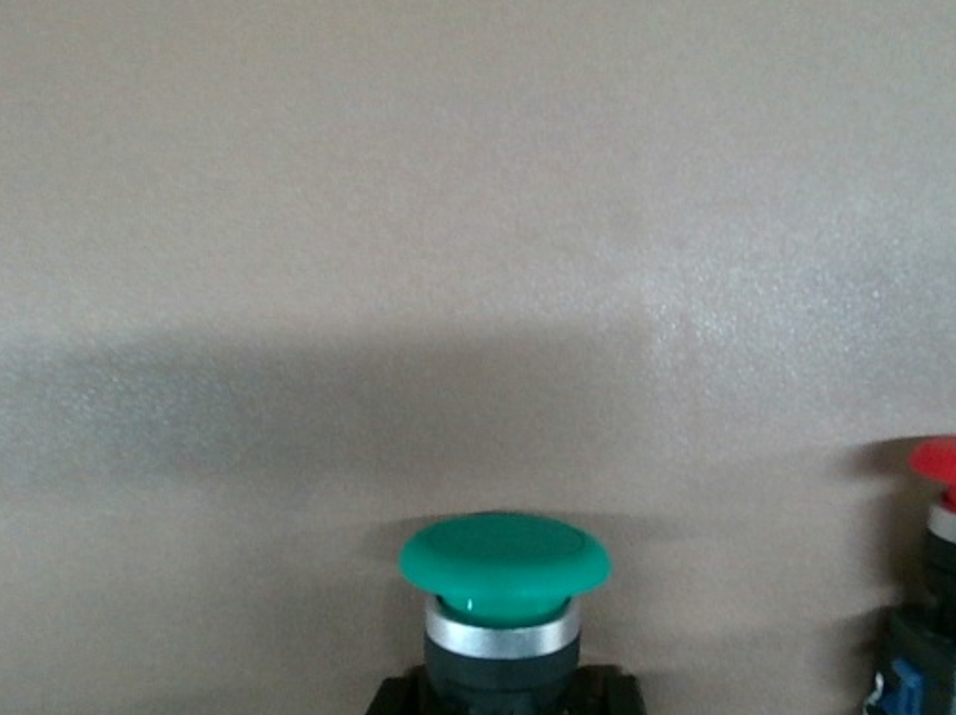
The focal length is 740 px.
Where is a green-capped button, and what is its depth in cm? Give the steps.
Location: (504, 569)
Edge pixels: (401, 570), (609, 570)
Span in the image = 609 − 401 = 208 px
Physical span ≈ 3.6 cm
Distance = focal length × physical span ÷ span in the image = 740 × 3.6 ÷ 208 = 12.8 cm
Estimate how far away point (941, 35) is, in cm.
14.5
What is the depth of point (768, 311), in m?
0.150
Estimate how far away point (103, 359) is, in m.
0.148
